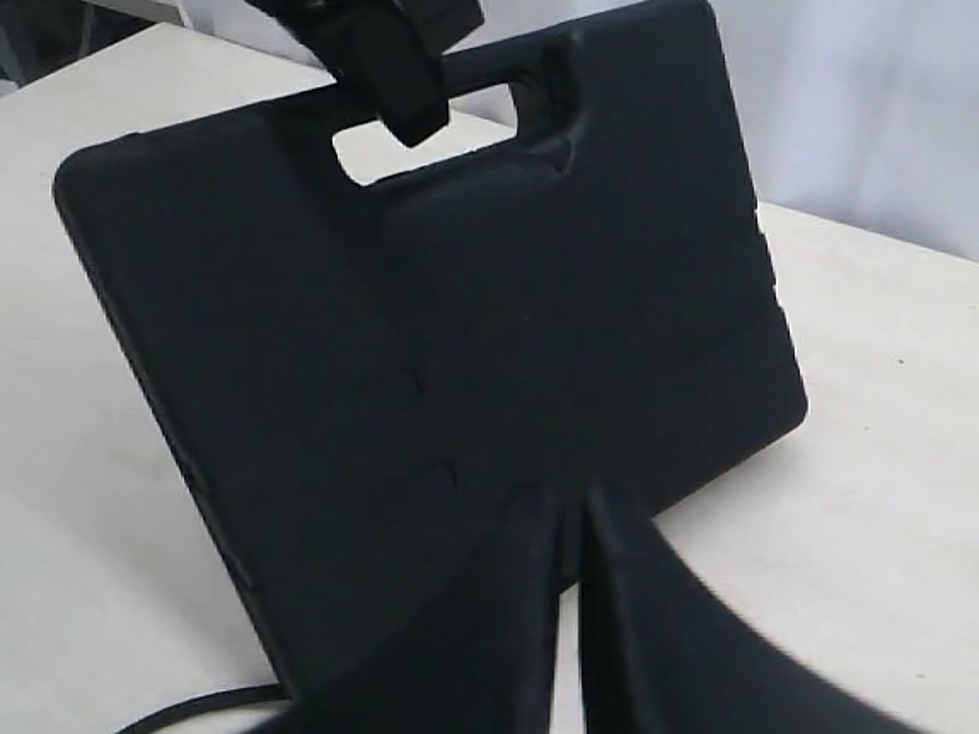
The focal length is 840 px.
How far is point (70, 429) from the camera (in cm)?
45.4
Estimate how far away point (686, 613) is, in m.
0.080
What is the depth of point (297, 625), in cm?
29.0
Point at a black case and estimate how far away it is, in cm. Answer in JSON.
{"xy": [543, 304], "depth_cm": 32.0}
